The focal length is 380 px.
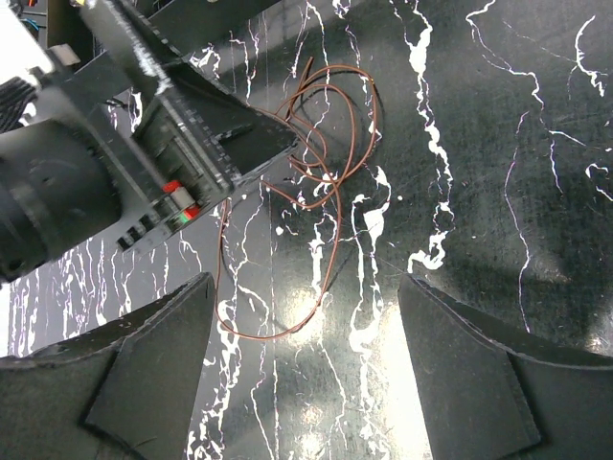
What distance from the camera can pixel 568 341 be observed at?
180mm

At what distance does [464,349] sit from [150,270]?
362 millimetres

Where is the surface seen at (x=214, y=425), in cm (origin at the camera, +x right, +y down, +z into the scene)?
(-8.3, 16.5, 32.1)

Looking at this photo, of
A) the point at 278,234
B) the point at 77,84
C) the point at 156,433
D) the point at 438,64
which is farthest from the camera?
the point at 278,234

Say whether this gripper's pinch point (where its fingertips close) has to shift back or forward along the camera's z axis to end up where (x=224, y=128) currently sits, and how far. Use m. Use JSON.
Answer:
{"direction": "forward", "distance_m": 0.038}

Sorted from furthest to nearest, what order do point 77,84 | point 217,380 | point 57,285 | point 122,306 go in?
point 57,285 > point 122,306 > point 217,380 > point 77,84

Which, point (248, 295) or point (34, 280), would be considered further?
point (34, 280)

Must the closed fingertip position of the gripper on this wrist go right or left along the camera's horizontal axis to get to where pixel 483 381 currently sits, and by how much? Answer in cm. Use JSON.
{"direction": "right", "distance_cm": 3.8}

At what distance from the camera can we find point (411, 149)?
23.2cm

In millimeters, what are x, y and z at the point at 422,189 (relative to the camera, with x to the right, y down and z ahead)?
(68, -27, 227)

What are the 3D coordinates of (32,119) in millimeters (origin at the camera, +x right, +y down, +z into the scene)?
(-136, -56, 181)

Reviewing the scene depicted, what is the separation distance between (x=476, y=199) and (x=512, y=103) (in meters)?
0.05

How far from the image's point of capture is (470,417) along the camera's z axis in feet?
0.28

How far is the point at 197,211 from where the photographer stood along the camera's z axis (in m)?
0.18

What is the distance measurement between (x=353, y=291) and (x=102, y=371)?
0.19m

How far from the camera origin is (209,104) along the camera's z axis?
18.5 cm

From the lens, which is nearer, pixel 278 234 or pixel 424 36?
pixel 424 36

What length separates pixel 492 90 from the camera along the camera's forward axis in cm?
20.6

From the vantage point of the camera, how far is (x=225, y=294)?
1.054 ft

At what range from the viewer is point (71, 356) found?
69 millimetres

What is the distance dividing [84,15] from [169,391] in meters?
0.16

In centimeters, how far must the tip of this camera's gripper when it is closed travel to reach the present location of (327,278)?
11.5

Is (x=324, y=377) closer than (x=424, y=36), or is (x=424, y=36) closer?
(x=424, y=36)

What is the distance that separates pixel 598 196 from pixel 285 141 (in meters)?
0.16

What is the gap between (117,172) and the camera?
0.549ft

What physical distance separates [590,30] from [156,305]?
230 mm

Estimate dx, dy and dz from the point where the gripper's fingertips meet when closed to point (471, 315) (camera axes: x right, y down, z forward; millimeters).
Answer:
(44, 2, -52)
